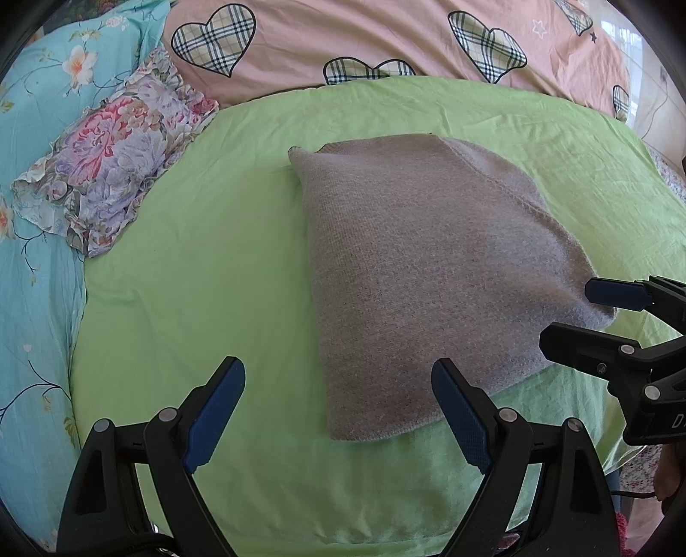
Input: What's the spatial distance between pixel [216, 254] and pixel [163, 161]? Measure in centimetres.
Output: Estimated: 33.9 cm.
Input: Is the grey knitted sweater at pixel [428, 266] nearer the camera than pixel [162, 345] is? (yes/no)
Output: Yes
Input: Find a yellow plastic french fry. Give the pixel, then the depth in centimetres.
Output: I can't find the yellow plastic french fry in this picture.
